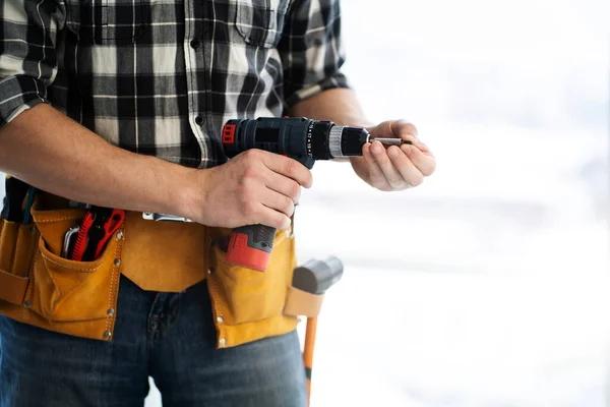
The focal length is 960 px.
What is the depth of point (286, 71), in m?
1.586
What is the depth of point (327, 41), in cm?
156.6
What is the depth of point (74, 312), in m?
1.377
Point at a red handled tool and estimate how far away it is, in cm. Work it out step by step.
Position in the image: (96, 232)
Endpoints: (75, 260), (114, 209)
Size in the image = √((114 − 75)² + (260 − 209)²) = 64 px
Real size ≈ 9.3 cm
Depth = focal length × real size ÷ size in the image = 960 × 9.3 ÷ 64 = 139.5 cm
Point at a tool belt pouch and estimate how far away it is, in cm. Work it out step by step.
Position in the image: (250, 292)
Endpoints: (244, 342), (278, 231)
Size in the image = √((278 − 244)² + (342 − 231)²) = 116 px
Real size ≈ 17.3 cm
Depth = focal length × real size ÷ size in the image = 960 × 17.3 ÷ 116 = 143.2 cm
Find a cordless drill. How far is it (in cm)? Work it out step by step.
Position in the image: (295, 148)
Endpoints: (228, 259), (317, 121)
Size in the image = √((317 − 228)² + (259 − 121)²) = 164 px
Real size ≈ 23.0 cm
Depth = focal length × real size ÷ size in the image = 960 × 23.0 ÷ 164 = 134.6 cm
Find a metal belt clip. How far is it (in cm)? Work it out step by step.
Position in the image: (164, 218)
Endpoints: (142, 215), (191, 221)
Size in the image = √((191 − 142)² + (221 − 215)²) = 49 px
Real size ≈ 7.1 cm
Depth = focal length × real size ÷ size in the image = 960 × 7.1 ÷ 49 = 139.1 cm
